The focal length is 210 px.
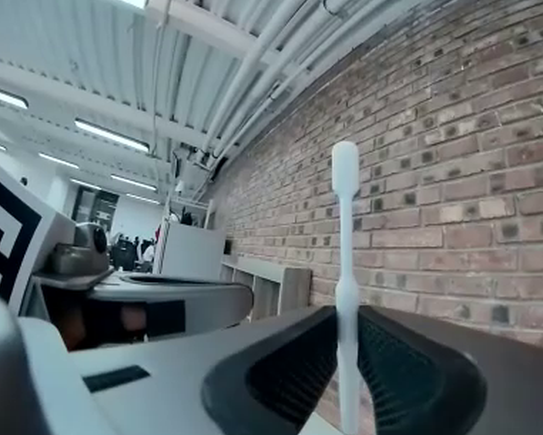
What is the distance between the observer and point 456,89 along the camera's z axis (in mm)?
405

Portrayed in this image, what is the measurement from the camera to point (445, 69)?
1.456 ft

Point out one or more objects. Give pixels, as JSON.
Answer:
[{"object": "toothbrush", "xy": [344, 254]}]

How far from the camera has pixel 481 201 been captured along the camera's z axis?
32.9 centimetres

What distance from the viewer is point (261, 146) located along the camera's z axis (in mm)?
1892

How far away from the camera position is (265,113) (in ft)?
5.97

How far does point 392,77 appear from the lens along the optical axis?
656mm

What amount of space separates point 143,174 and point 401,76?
5.39m

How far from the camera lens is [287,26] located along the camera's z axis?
1197 millimetres

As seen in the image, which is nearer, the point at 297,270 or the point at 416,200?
the point at 416,200

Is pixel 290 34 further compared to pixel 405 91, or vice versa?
pixel 290 34

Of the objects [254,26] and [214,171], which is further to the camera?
[214,171]

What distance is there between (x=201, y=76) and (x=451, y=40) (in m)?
2.15

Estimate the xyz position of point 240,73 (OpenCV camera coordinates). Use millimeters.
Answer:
(-265, -961, 1349)

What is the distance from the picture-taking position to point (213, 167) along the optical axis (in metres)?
3.11

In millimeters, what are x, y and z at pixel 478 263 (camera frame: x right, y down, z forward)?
(427, 110, 317)

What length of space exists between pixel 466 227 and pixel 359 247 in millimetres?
342

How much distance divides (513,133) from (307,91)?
1314 mm
